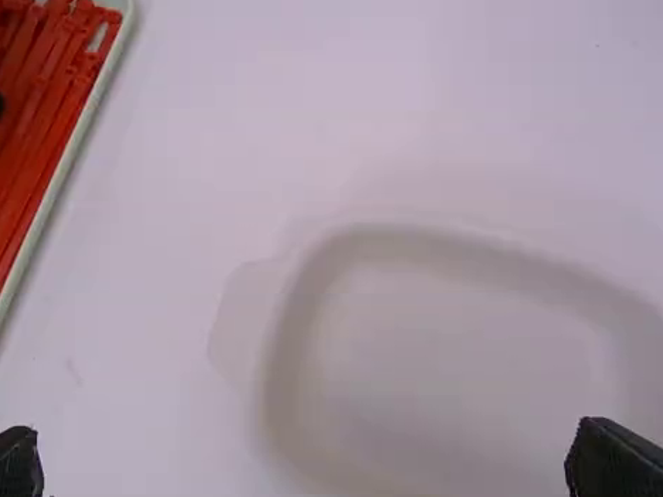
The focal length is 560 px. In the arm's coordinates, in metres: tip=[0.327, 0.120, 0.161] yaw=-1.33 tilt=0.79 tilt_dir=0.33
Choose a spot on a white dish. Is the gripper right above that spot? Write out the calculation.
White dish: pixel (473, 360)
Going straight down, the gripper lands at: (345, 446)
Offset right in the picture ≈ 0.068 m
Offset up in the picture ≈ 0.041 m
Picture right, in the arm's axes = (cos(yaw), sin(yaw)) = (cos(-1.33), sin(-1.33)) = (0.238, -0.971)
Picture up, in the arm's axes = (-sin(yaw), cos(yaw)) = (0.971, 0.238)
Move = offset right × picture right + offset up × picture up = 0.068 × (0.238, -0.971) + 0.041 × (0.971, 0.238) = (0.056, -0.056) m
New position = tip + move = (0.327, 0.120) + (0.056, -0.056) = (0.383, 0.064) m
Distance to move = √(0.056² + (-0.056)²) = 0.079 m
Lined up (within 0.02 m)? 0.079 ≥ 0.02, so no
